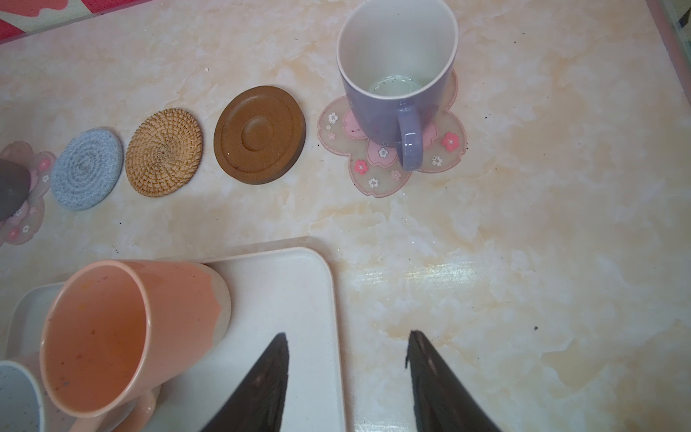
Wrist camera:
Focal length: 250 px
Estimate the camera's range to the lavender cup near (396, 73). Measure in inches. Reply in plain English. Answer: The depth at the lavender cup near (396, 73) is 9.6 inches.
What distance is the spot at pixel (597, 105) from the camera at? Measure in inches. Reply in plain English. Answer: The photo places the spot at pixel (597, 105) at a depth of 8.8 inches.
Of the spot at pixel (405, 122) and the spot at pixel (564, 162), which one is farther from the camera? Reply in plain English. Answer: Of the spot at pixel (564, 162) and the spot at pixel (405, 122), the one with the larger depth is the spot at pixel (564, 162).
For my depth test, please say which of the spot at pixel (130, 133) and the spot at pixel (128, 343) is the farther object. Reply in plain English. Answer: In terms of distance to the camera, between the spot at pixel (130, 133) and the spot at pixel (128, 343) the larger belongs to the spot at pixel (130, 133).
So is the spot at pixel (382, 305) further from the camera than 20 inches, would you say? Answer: Nope
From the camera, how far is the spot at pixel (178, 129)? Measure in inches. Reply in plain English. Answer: Along the camera's viewing axis, the spot at pixel (178, 129) is 11.9 inches out.
